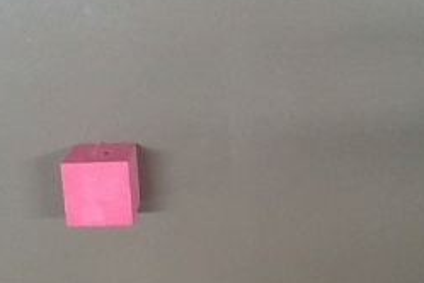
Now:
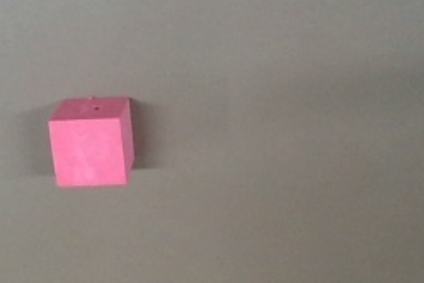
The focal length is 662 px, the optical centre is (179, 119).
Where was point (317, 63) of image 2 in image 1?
[313, 113]
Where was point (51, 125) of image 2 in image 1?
[63, 167]
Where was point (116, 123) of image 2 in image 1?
[124, 166]
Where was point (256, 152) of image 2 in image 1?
[256, 197]
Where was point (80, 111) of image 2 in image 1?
[91, 155]
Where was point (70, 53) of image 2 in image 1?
[82, 101]
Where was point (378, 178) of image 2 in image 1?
[372, 222]
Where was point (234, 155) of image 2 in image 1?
[235, 200]
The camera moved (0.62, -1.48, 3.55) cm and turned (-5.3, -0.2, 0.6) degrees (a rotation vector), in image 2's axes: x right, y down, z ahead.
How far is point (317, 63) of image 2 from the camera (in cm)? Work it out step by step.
In image 1: (313, 113)
Lens distortion: small
With the camera's turn undone = (313, 113) rotated by (5.3, 0.2, -0.6) degrees = (316, 50)
Disparity in y = 50 − 63 = -13 px
Pixels from centre = 50 − 119 = -69 px
Depth = (focal length × move down − pixels from centre × move ahead) ÷ disparity = (662 × (-1.48) − (-69) × 3.55) ÷ (-13) = (-979.76 − (-244.95)) ÷ (-13) = -734.81 ÷ (-13) = 56.5 cm
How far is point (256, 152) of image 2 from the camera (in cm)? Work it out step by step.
In image 1: (256, 197)
Lens distortion: small
With the camera's turn undone = (256, 197) rotated by (5.3, 0.2, -0.6) degrees = (258, 135)
Disparity in y = 135 − 152 = -17 px
Pixels from centre = 135 − 119 = 16 px
Depth = (focal length × move down − pixels from centre × move ahead) ÷ disparity = (662 × (-1.48) − 16 × 3.55) ÷ (-17) = (-979.76 − 56.8) ÷ (-17) = -1036.56 ÷ (-17) = 61.0 cm
